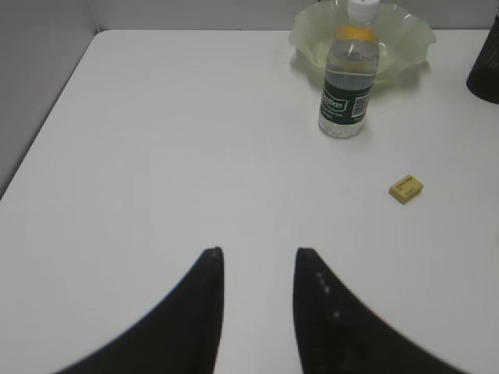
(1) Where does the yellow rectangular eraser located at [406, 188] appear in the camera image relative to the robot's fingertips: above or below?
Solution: above
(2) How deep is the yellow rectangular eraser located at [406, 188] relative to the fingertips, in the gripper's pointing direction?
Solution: about 29.6 cm
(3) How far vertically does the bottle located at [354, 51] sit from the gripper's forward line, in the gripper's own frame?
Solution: up by 4.7 cm
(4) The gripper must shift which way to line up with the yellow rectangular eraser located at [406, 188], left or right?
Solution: right
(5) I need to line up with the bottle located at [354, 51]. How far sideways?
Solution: right by 11.1 cm
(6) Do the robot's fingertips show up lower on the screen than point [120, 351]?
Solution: no
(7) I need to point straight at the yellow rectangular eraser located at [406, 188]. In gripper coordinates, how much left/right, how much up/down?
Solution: right by 17.1 cm and down by 9.8 cm
